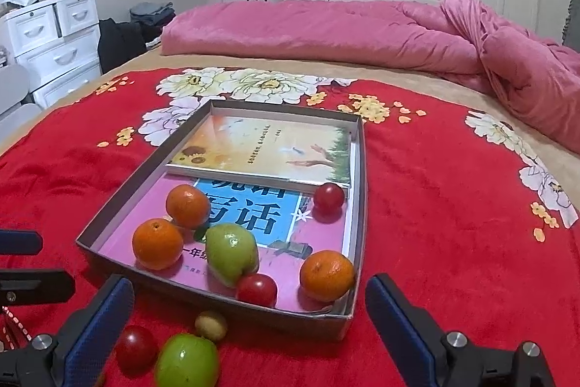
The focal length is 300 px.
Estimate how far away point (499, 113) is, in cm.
46.5
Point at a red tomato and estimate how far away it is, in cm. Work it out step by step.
Location: (255, 288)
Endpoints: (237, 285), (277, 293)
Apparent size = √((277 − 237)² + (293 − 285)²) = 41 px
Actual size ≈ 2.8 cm
Distance from the camera = focal length × actual size ÷ apparent size = 300 × 2.8 ÷ 41 = 20.5 cm
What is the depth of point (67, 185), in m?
0.352
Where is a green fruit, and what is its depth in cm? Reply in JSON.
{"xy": [187, 365], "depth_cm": 15.5}
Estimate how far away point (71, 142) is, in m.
0.409
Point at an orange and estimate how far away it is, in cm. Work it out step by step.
Location: (327, 272)
Endpoints: (306, 295), (345, 256)
Apparent size = √((345 − 306)² + (295 − 256)²) = 55 px
Actual size ≈ 3.8 cm
Distance from the camera = focal length × actual size ÷ apparent size = 300 × 3.8 ÷ 55 = 20.7 cm
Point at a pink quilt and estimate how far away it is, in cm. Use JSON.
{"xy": [460, 44], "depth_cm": 57.0}
